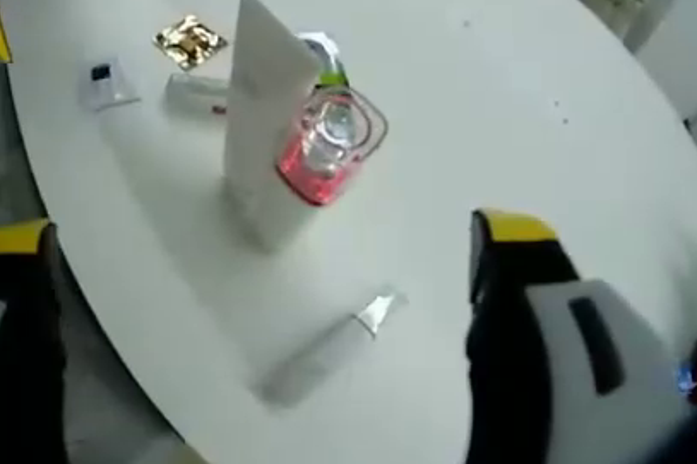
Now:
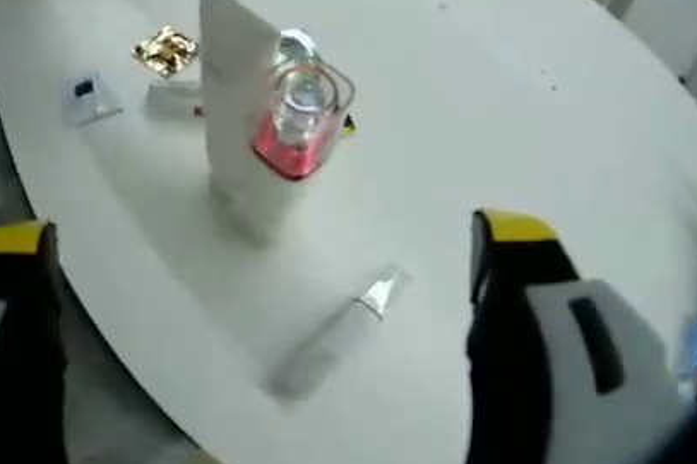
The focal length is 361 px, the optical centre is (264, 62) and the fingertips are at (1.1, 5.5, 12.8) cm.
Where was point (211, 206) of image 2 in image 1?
[222, 209]
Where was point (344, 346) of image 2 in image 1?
[336, 359]
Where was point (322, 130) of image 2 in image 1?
[349, 166]
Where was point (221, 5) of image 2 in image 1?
[261, 21]
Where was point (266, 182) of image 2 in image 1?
[283, 199]
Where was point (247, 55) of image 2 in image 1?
[286, 78]
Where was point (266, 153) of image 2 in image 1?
[288, 172]
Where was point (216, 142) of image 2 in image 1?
[238, 152]
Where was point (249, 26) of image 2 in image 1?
[291, 49]
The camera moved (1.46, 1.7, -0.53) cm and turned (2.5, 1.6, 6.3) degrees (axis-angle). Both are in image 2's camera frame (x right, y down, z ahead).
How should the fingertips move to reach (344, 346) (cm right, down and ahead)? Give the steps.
In image 1: (336, 359)
Lens distortion: too large to triangulate
Depth ≈ 17.5 cm
Right of the camera ≈ 5.2 cm
Down from the camera ≈ 18.4 cm
From the fingertips = (right, down, depth) - fingertips = (5.2, 18.4, 17.5) - (1.1, 5.5, 12.8) = (4.1, 12.9, 4.7) cm
Between the fingers? no
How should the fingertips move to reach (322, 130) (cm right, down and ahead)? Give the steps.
In image 1: (349, 166)
Lens distortion: small
With the camera's turn undone = (349, 166) rotated by (-2.5, -1.6, -6.3) degrees = (351, 173)
Parallax in y = 173 - 130 = 43 px
Pixels from centre = 173 - 62 = 111 px
Depth = (focal length · move down - pixels from centre · move ahead) / parallax = (361 · 1.7 - 111 · (-0.53)) / 43 = (613.7 - (-58.83)) / 43 = 672.53 / 43 = 15.6 cm
Right of the camera ≈ 2.6 cm
Down from the camera ≈ 3.1 cm
From the fingertips = (right, down, depth) - fingertips = (2.6, 3.1, 15.6) - (1.1, 5.5, 12.8) = (1.5, -2.4, 2.8) cm
Between the fingers? no
